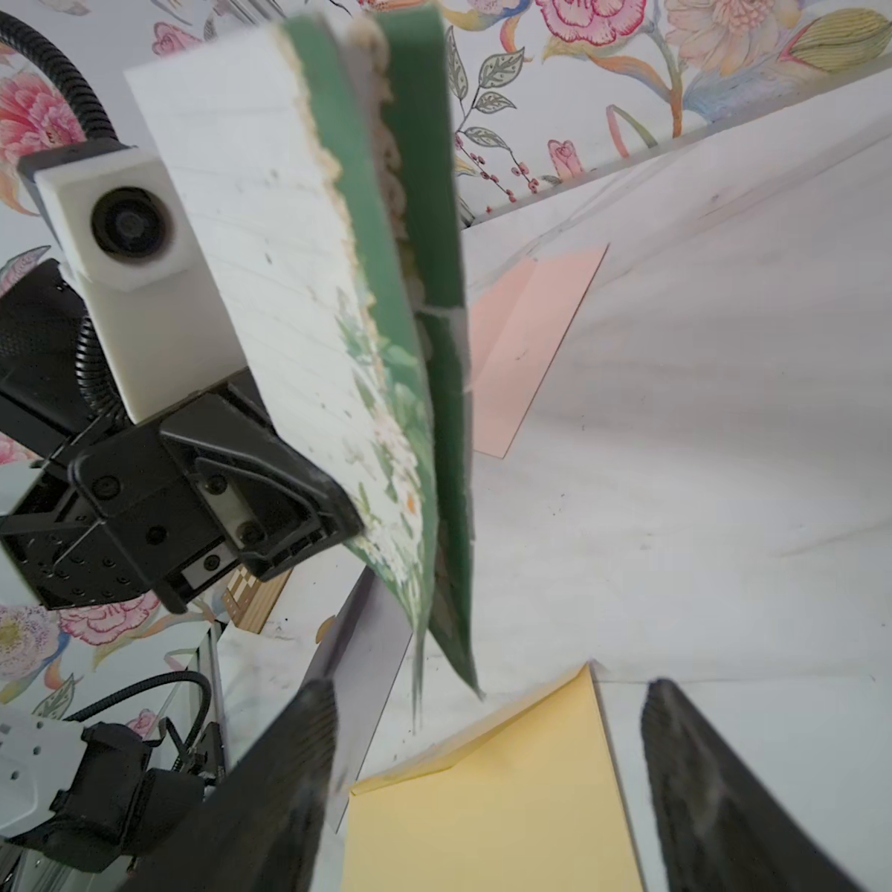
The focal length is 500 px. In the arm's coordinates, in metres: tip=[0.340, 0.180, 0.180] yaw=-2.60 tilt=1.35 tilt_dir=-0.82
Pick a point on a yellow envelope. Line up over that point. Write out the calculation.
Yellow envelope: at (499, 812)
Going straight down, the gripper lands at: (809, 847)
Offset right in the picture ~ -0.153 m
Offset up in the picture ~ 0.028 m
Picture right, in the arm's axes = (cos(yaw), sin(yaw)) = (cos(-2.60), sin(-2.60)) = (-0.857, -0.516)
Picture up, in the arm's axes = (-sin(yaw), cos(yaw)) = (0.516, -0.857)
Move = offset right * picture right + offset up * picture up = -0.153 * (-0.857, -0.516) + 0.028 * (0.516, -0.857) = (0.146, 0.055) m
Goal = tip + move = (0.340, 0.180) + (0.146, 0.055) = (0.486, 0.235) m
Distance to move = sqrt(0.146**2 + 0.055**2) = 0.156 m
Already lined up (within 0.02 m)? 0.156 >= 0.02, so no
